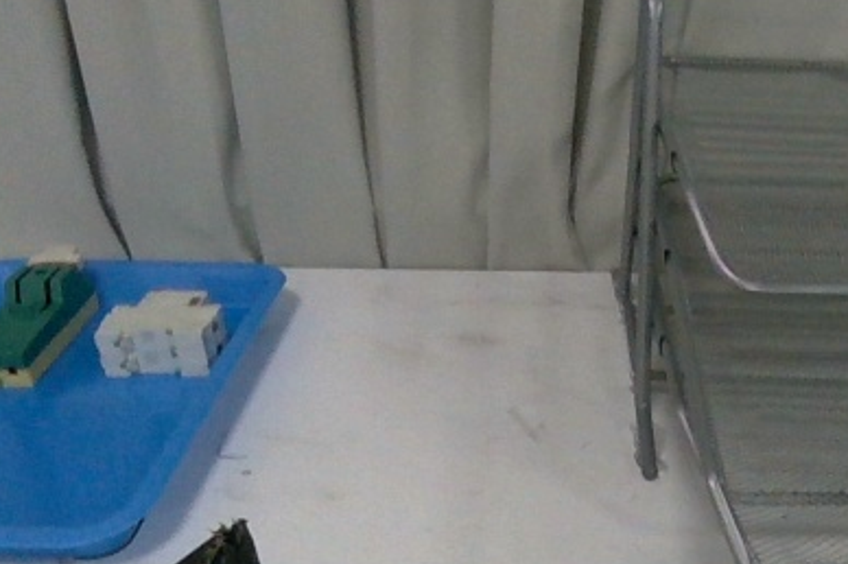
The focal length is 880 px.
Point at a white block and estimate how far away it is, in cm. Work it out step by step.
Location: (160, 337)
Edges: (97, 333), (226, 333)
Span in the image = 226 - 97 = 129 px
Physical span ~ 8.5 cm
Depth = focal length * physical span / span in the image = 880 * 8.5 / 129 = 58.0 cm
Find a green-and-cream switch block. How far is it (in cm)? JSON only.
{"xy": [29, 318], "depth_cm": 62.5}
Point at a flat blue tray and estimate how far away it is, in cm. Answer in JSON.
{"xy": [25, 396], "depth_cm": 58.8}
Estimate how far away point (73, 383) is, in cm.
60.2
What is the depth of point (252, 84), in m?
0.656
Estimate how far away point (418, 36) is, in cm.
64.6
